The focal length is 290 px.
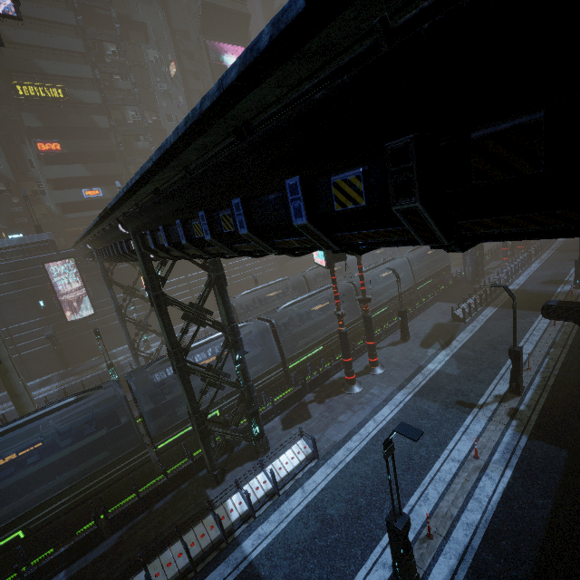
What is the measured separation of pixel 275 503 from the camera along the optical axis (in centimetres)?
1156

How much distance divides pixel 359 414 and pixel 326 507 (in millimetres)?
5237

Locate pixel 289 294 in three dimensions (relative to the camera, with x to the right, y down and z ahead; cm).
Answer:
(-5, 50, 2923)

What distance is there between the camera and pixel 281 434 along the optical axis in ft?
49.8

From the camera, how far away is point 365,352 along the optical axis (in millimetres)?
21516

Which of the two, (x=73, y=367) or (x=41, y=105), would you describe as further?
(x=41, y=105)

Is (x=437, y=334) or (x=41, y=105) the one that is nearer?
(x=437, y=334)

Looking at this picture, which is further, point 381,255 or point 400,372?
point 381,255

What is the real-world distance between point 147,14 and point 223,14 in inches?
467

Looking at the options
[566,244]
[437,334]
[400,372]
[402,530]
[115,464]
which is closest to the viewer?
[402,530]

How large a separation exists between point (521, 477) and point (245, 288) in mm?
37650

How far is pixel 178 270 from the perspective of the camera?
124 ft

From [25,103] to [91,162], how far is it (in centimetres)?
835

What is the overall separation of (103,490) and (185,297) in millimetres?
27751

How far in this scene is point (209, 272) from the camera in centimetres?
1277

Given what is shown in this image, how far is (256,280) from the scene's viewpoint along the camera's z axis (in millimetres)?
30906

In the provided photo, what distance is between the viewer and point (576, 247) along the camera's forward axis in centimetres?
3575

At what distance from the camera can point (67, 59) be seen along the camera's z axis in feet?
121

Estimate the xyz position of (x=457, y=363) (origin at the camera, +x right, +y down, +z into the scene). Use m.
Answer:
(10.37, 4.58, 17.98)

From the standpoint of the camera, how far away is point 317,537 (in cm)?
1005

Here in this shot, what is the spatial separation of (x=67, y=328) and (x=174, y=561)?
29.5 meters

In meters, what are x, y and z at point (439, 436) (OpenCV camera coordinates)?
(6.76, 6.60, 13.07)

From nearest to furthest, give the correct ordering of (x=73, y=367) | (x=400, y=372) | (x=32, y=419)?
(x=32, y=419)
(x=400, y=372)
(x=73, y=367)
